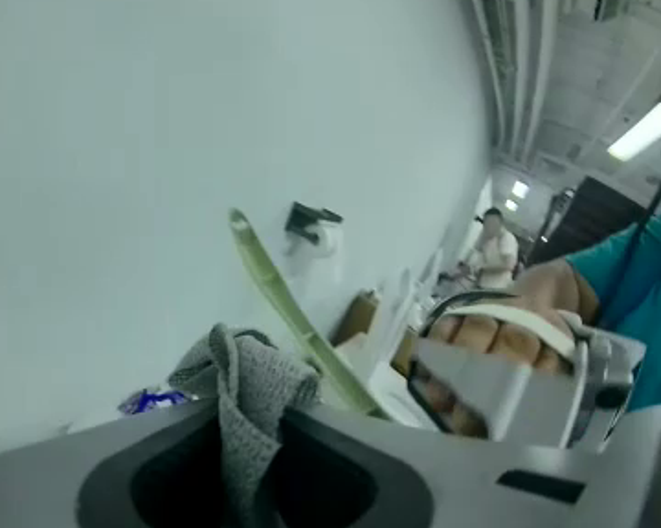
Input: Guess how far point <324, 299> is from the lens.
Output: 1.403 meters
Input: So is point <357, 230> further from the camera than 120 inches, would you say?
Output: No
